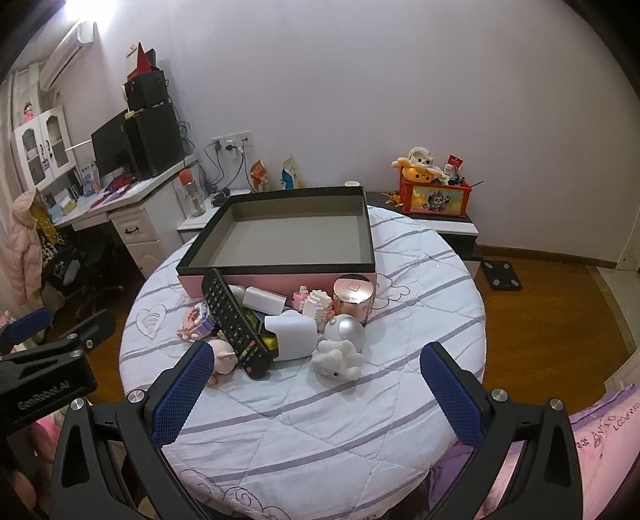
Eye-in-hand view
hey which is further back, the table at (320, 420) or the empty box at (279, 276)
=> Of the table at (320, 420) and the empty box at (279, 276), the one sitting further away is the empty box.
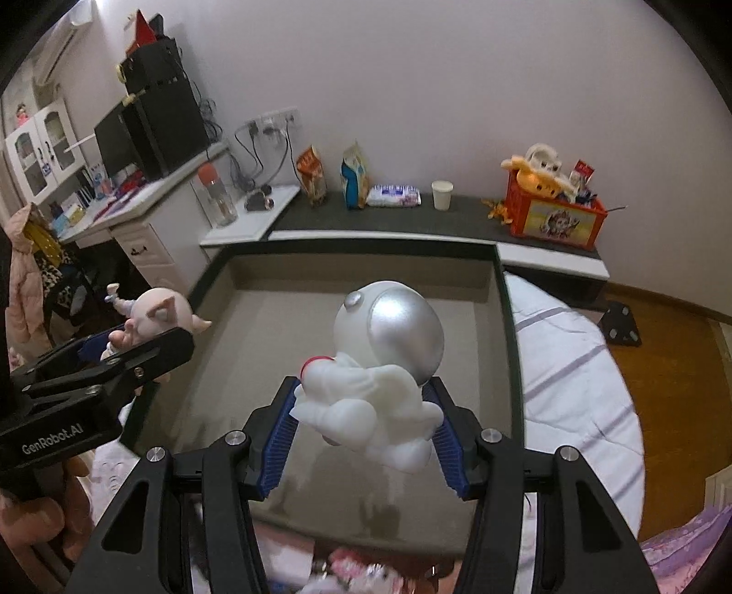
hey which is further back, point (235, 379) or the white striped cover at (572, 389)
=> Of point (235, 379) and the white striped cover at (572, 389), the one sitting further away is point (235, 379).
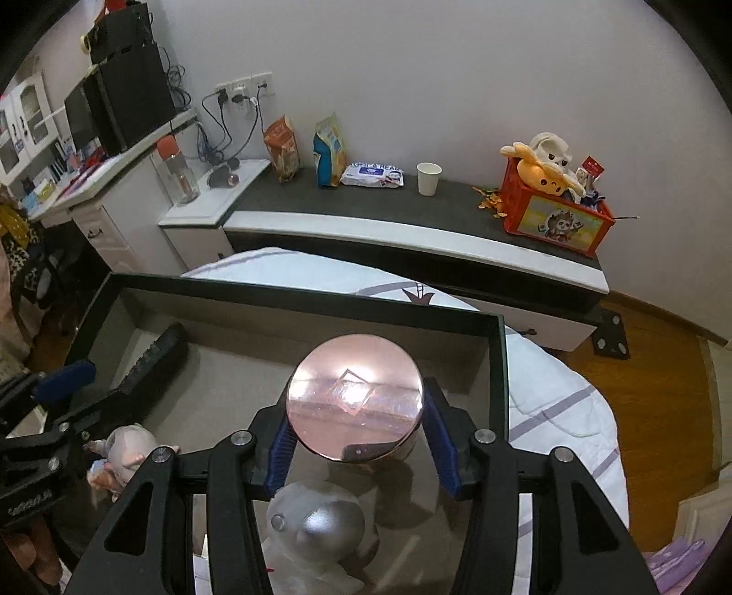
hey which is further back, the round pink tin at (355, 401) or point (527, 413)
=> Of the round pink tin at (355, 401) and point (527, 413), the one sitting further away is point (527, 413).
